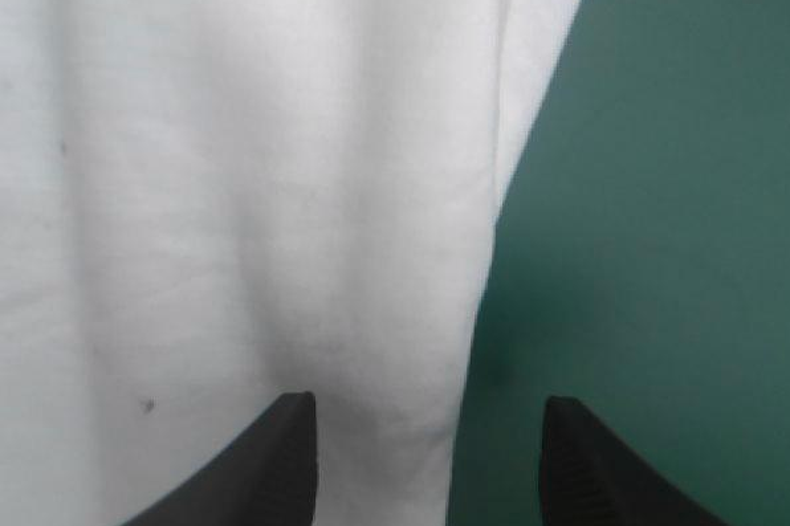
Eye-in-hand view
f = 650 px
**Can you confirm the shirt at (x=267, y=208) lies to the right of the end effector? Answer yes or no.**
no

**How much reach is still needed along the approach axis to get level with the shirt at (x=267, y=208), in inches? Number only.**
0.6

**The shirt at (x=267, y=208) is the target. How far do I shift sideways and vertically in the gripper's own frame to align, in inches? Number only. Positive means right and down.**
-1.2, -1.6

